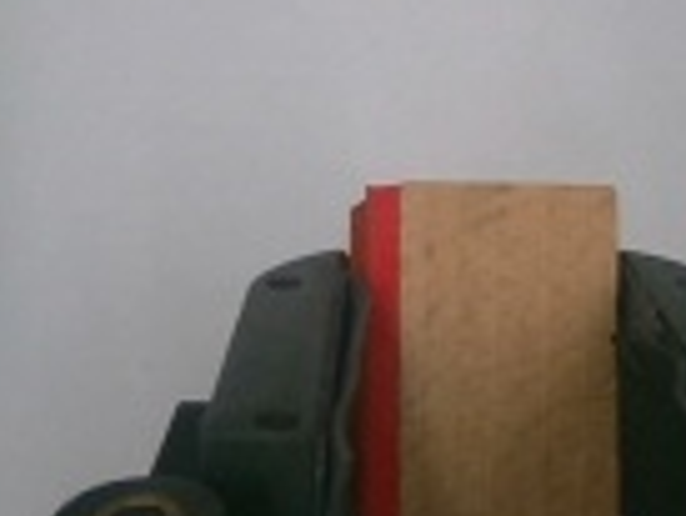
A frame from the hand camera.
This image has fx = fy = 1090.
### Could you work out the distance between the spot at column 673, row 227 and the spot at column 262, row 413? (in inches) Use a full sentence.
Measured point to point, the spot at column 673, row 227 and the spot at column 262, row 413 are 4.3 in apart.

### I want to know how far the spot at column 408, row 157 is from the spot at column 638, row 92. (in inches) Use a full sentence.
distance from the spot at column 408, row 157 to the spot at column 638, row 92 is roughly 1.5 in

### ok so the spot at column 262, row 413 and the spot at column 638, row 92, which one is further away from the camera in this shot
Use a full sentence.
Of the pair the spot at column 262, row 413 and the spot at column 638, row 92, the one farther out is the spot at column 638, row 92.

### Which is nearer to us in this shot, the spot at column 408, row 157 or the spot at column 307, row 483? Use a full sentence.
Of the spot at column 408, row 157 and the spot at column 307, row 483, nearest the camera position is the spot at column 307, row 483.

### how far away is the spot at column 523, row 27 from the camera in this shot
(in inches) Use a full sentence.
Along the camera's viewing axis, the spot at column 523, row 27 is 6.9 in out.

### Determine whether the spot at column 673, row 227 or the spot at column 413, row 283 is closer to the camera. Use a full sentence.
In the comparison between the spot at column 673, row 227 and the spot at column 413, row 283, the closer to the camera is the spot at column 413, row 283.

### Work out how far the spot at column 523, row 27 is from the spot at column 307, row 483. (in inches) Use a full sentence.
In the real scene, the spot at column 523, row 27 and the spot at column 307, row 483 are separated by 4.7 in, point to point.

